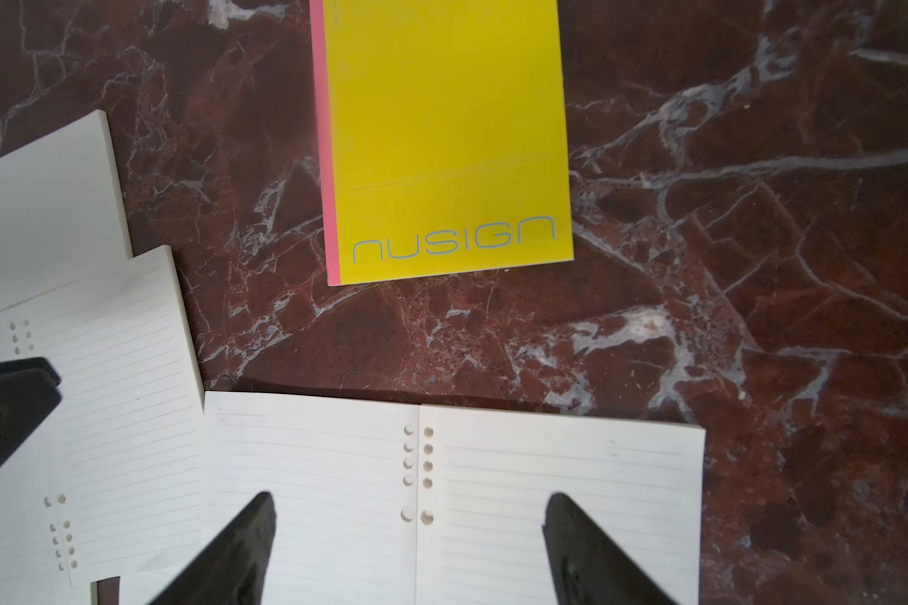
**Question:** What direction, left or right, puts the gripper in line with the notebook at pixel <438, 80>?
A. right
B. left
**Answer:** A.

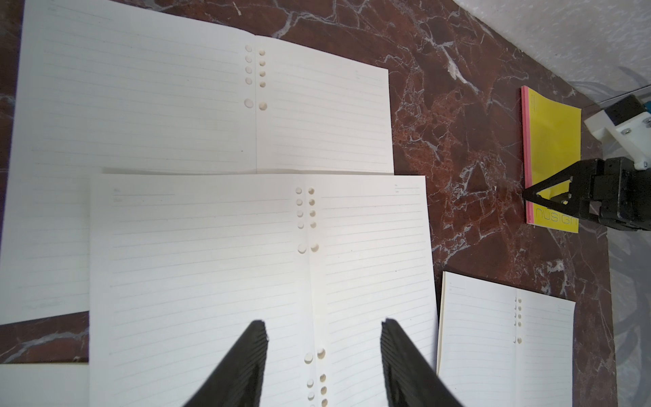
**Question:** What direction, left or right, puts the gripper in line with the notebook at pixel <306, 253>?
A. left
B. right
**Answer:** A.

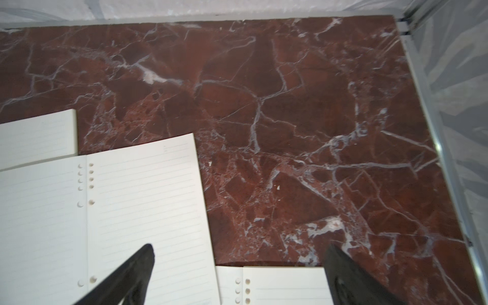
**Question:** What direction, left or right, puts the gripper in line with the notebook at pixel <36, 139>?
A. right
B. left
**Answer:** B.

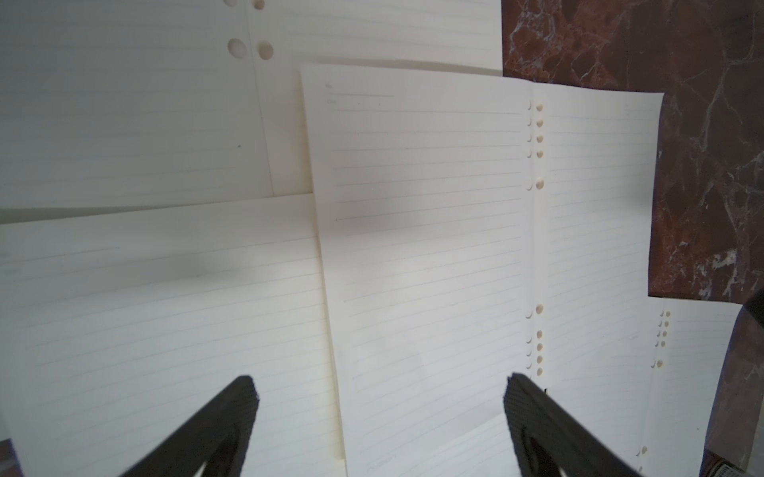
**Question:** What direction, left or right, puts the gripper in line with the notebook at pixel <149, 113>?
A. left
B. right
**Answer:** A.

